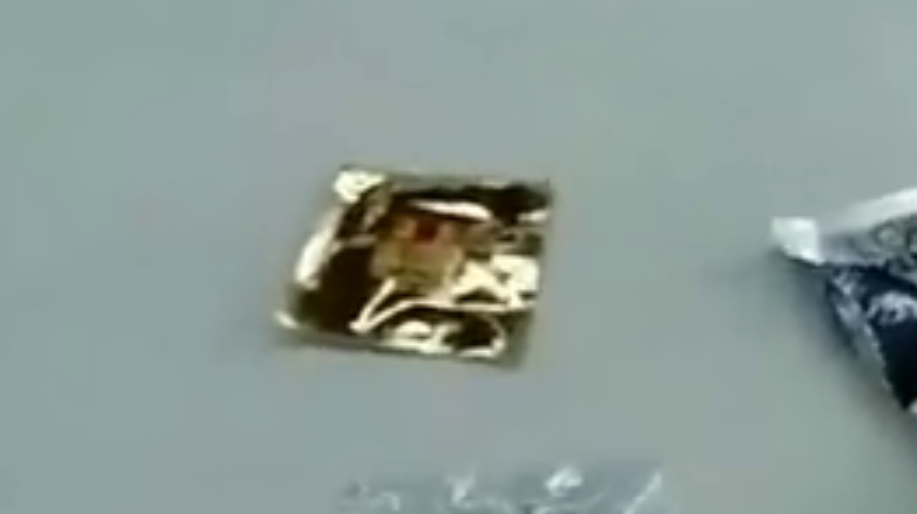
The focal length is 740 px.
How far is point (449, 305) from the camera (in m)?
0.19
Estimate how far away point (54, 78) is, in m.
0.26
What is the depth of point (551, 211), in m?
0.21
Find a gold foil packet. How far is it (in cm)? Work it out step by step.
Pixel: (418, 263)
Edge pixels: (302, 249), (539, 275)
Apparent size = sqrt((539 - 302)^2 + (275 - 249)^2) = 238 px
Real size ≈ 6.5 cm
Distance from the camera = focal length * real size / apparent size = 740 * 6.5 / 238 = 20.2 cm
